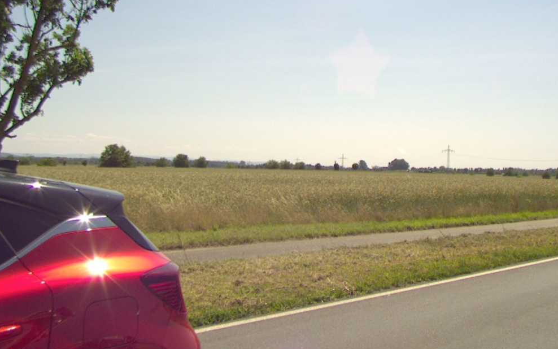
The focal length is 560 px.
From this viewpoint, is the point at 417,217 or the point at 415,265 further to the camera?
the point at 417,217

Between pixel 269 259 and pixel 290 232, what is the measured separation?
5132 mm

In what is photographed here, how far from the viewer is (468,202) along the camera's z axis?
2544cm

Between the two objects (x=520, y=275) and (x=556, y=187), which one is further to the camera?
(x=556, y=187)

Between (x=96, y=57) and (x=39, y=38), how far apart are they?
1.42 metres

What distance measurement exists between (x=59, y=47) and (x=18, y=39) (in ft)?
2.76

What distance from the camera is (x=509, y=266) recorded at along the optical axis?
1009cm

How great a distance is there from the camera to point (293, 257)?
11.2 metres

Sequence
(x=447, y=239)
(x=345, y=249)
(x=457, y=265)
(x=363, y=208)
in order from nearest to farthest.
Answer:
(x=457, y=265) < (x=345, y=249) < (x=447, y=239) < (x=363, y=208)

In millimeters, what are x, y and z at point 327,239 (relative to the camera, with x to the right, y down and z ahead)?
(1374, 1746, 15586)

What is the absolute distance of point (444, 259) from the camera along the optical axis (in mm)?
10542

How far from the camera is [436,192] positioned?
2448 centimetres

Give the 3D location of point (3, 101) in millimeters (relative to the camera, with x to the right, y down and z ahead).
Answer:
(-6329, -1602, 12995)

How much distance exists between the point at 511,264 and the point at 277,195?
438 inches

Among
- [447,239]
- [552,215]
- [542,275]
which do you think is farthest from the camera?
[552,215]

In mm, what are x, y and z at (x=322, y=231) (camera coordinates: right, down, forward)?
(1310, 1638, 16610)

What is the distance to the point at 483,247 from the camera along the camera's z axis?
41.8ft

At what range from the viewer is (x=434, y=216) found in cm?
2263

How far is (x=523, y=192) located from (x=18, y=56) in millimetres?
24457

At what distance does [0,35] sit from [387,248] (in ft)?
30.0

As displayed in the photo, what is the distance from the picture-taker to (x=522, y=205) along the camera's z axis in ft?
92.3

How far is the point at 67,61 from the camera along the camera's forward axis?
45.9ft

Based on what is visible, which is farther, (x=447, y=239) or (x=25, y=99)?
(x=447, y=239)
